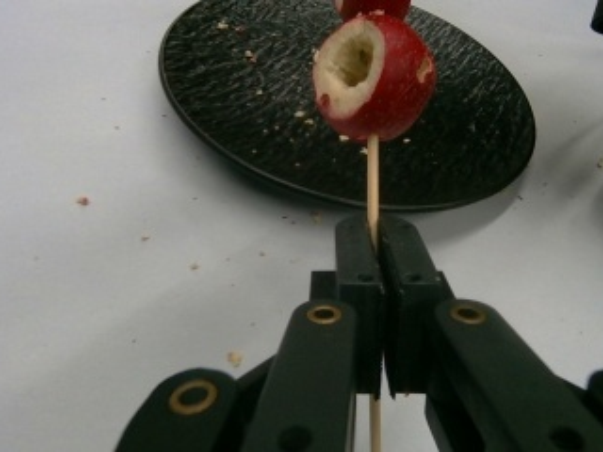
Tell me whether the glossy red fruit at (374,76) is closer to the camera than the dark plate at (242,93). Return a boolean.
True
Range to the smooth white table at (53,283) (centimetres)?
15.2 centimetres.
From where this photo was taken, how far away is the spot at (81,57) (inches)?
9.2 inches.
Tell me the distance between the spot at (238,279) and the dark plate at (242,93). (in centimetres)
10.4 centimetres.
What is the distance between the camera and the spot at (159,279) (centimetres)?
15.8 centimetres.
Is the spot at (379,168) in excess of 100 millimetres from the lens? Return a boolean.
True
